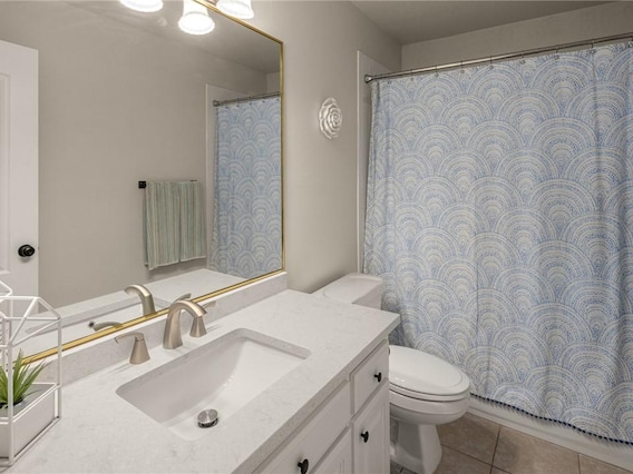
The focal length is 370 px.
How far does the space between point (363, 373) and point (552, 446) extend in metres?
1.54

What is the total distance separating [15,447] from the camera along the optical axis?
2.07ft

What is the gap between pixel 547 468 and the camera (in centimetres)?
182

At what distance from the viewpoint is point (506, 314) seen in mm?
2017

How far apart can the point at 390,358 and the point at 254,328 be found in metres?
0.92

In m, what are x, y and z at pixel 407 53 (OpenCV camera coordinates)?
(0.70, -1.42, 2.87)

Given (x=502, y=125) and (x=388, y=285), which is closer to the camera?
(x=502, y=125)

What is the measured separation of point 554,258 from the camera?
187cm

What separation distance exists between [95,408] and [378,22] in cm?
258

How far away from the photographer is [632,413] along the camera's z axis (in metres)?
1.74

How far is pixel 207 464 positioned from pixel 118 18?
1.14 m

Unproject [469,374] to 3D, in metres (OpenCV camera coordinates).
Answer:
(0.88, 0.79, 2.14)

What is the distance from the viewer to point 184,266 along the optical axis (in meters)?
1.27

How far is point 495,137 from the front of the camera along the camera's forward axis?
1977mm

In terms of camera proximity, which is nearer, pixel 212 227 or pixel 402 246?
pixel 212 227

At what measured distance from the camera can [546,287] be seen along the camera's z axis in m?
1.90

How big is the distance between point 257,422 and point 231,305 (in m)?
0.68

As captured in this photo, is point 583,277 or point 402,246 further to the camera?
point 402,246

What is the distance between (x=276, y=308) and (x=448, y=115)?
4.82 ft

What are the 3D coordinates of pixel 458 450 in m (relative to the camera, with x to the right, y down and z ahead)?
(0.75, 1.13, 1.96)

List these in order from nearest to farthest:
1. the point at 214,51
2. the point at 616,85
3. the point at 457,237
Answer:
the point at 214,51 < the point at 616,85 < the point at 457,237

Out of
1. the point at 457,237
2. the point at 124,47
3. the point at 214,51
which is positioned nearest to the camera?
the point at 124,47

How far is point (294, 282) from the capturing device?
5.99 feet
